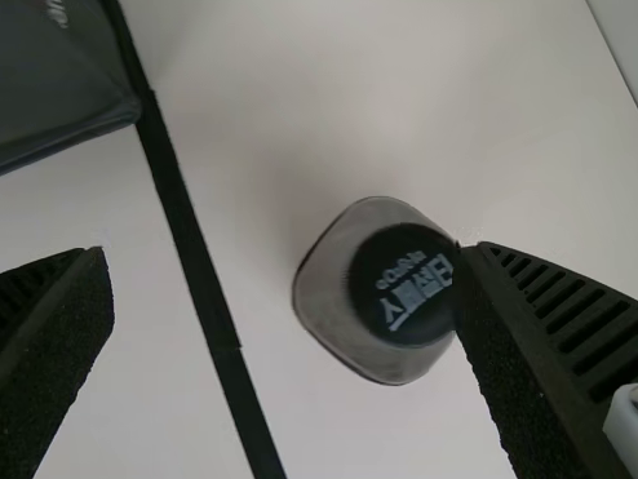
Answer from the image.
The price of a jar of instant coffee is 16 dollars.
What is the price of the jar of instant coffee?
16 dollars

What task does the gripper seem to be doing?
It seems to be reaching down to pick up the container with the round black lid.

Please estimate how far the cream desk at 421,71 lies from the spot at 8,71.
about 241 millimetres

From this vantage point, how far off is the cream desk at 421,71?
about 337 millimetres

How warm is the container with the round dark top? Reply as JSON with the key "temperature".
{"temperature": "can't tell from the photo"}

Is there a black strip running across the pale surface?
Yes, a black strip runs across the pale surface.

